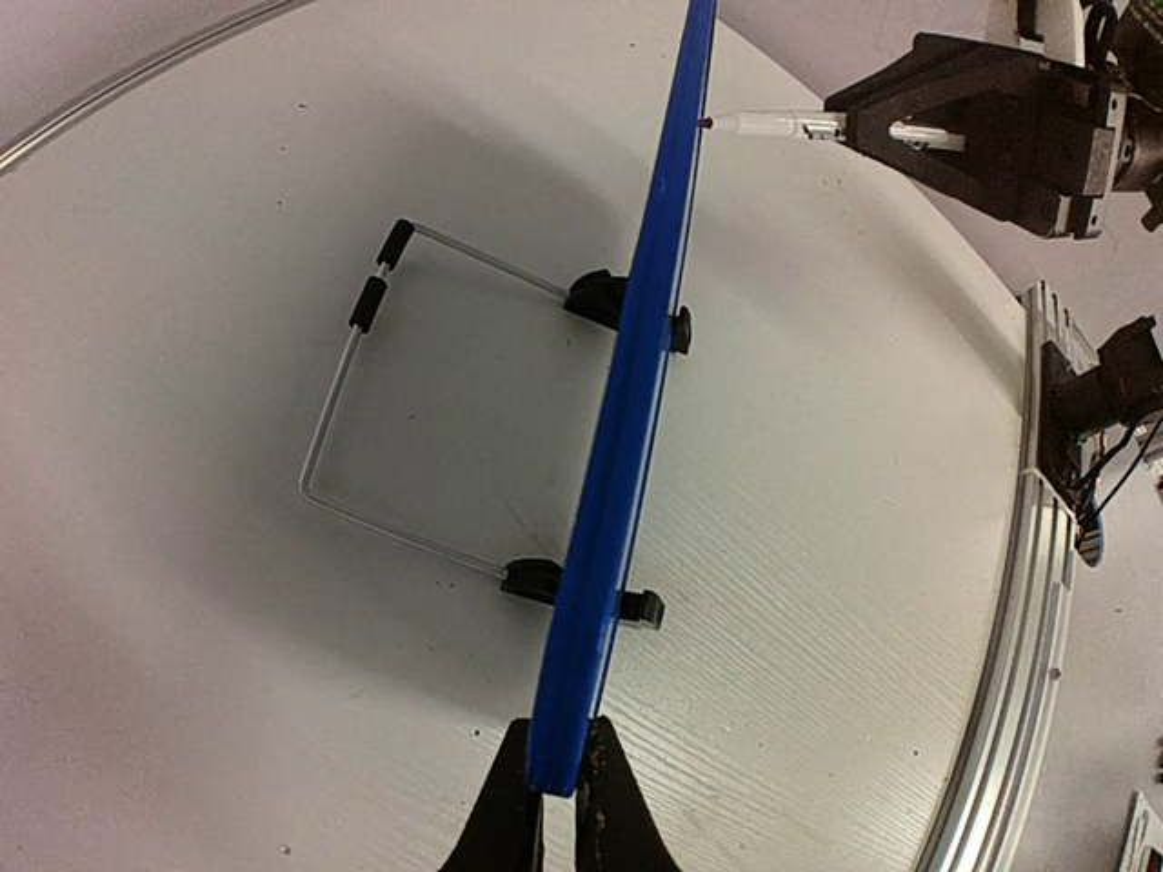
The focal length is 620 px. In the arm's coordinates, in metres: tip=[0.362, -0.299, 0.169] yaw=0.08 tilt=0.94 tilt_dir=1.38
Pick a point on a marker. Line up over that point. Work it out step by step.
Marker: at (785, 126)
Going straight down, the gripper lands at: (429, 712)
Offset right in the image ≈ 0.070 m
Offset up in the image ≈ 0.169 m
Image right, in the arm's axes = (cos(yaw), sin(yaw)) = (cos(0.08), sin(0.08)) = (0.997, 0.080)
Image up, in the arm's axes = (-sin(yaw), cos(yaw)) = (-0.080, 0.997)
Move = offset right × image right + offset up × image up = 0.070 × (0.997, 0.080) + 0.169 × (-0.080, 0.997) = (0.056, 0.174) m
Goal = tip + move = (0.362, -0.299) + (0.056, 0.174) = (0.418, -0.125) m
Length of the move = √(0.056² + 0.174²) = 0.183 m
Lined up before moving (within 0.02 m)? 0.183 ≥ 0.02, so no
